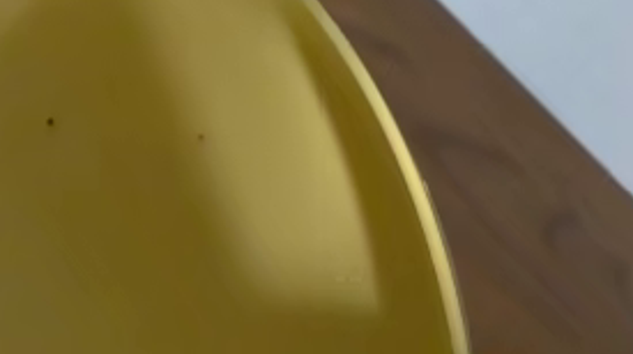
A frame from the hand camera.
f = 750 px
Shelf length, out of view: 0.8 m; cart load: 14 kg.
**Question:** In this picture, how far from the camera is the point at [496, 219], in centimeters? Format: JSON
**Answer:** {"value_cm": 47.9}

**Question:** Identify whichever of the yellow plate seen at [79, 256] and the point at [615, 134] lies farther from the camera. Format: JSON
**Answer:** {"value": "point at [615, 134]"}

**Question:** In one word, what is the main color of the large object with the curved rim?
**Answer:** Yellow

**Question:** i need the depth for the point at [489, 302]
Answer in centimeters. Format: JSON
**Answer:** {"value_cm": 45.4}

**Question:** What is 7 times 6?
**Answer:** Forty-two

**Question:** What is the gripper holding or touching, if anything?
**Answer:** Nothing that can be seen

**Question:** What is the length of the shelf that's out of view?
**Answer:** The shelf is 0.8 m long.

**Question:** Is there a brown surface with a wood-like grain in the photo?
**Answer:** Yes, there is a brown wood-like surface.

